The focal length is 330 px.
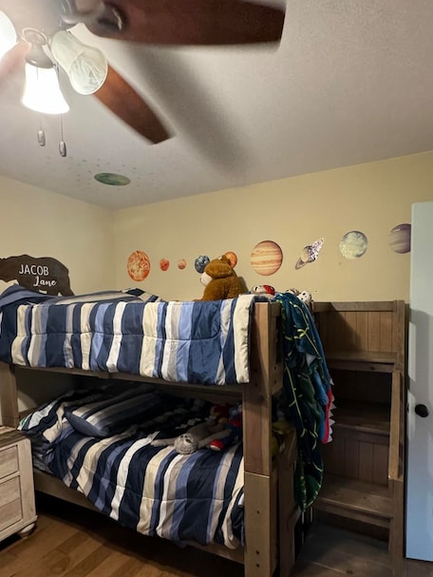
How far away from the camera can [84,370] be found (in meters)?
1.81

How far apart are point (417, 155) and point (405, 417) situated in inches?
59.4

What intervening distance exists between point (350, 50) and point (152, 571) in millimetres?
2529

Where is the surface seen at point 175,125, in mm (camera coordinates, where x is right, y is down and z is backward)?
(-184, -763, -1735)

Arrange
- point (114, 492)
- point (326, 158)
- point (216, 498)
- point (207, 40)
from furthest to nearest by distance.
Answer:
point (326, 158) > point (114, 492) > point (216, 498) > point (207, 40)

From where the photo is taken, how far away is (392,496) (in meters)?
1.11

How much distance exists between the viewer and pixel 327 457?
173 centimetres

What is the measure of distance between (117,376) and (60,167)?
1.43 m

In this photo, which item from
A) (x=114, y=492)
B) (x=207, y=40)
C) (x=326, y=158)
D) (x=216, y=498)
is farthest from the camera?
(x=326, y=158)

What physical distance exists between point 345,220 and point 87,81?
5.07ft

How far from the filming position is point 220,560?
5.48 feet

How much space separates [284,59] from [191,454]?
1.76m

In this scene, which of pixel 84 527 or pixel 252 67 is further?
pixel 84 527

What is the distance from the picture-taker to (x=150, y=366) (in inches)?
59.2

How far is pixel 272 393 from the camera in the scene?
1275mm

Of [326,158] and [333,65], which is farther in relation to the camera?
[326,158]

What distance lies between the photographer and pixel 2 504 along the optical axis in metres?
1.89

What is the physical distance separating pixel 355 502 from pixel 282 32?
1816mm

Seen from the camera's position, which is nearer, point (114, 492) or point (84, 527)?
point (114, 492)

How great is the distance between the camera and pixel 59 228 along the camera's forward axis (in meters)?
2.78

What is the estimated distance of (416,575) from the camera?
1.46 metres

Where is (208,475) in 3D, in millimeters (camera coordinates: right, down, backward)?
(-38, 903, -1464)

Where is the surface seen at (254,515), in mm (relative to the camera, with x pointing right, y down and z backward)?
(165, 987, -1277)
